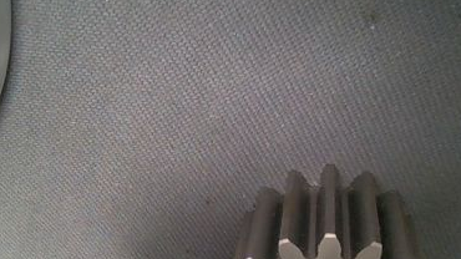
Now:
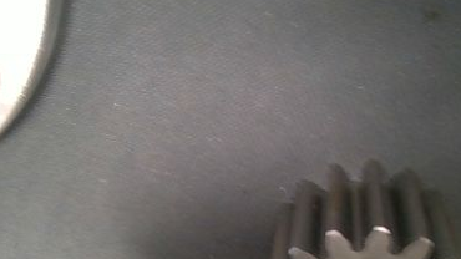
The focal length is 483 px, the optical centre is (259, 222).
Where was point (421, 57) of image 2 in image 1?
[368, 61]
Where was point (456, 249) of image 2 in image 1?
[415, 251]
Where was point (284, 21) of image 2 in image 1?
[228, 33]
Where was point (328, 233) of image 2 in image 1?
[281, 242]
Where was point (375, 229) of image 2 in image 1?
[327, 237]
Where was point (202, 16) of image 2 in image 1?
[147, 32]
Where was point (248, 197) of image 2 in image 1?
[212, 207]
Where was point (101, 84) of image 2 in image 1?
[57, 103]
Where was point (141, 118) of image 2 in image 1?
[99, 135]
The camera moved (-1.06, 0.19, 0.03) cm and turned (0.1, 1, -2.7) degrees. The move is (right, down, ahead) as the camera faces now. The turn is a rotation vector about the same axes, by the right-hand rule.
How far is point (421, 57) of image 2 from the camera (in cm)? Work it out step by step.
Same point in image 1: (368, 61)
Lens distortion: small
Corrected for the turn = (368, 61) rotated by (-0.1, -1, 2.7) degrees = (367, 68)
Shift in x = 367 - 421 = -54 px
Pixels from centre = 367 - 259 = 108 px
Depth = (focal length × move right - pixels from centre × move ahead) / shift = (483 × (-1.06) - 108 × 0.03) / (-54) = (-511.98 - 3.24) / (-54) = -515.22 / (-54) = 9.5 cm
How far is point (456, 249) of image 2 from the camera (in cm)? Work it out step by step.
Same point in image 1: (415, 251)
Lens distortion: small
Corrected for the turn = (415, 251) rotated by (-0.1, -1, 2.7) degrees = (404, 259)
Shift in x = 404 - 456 = -52 px
Pixels from centre = 404 - 259 = 145 px
Depth = (focal length × move right - pixels from centre × move ahead) / shift = (483 × (-1.06) - 145 × 0.03) / (-52) = (-511.98 - 4.35) / (-52) = -516.33 / (-52) = 9.9 cm
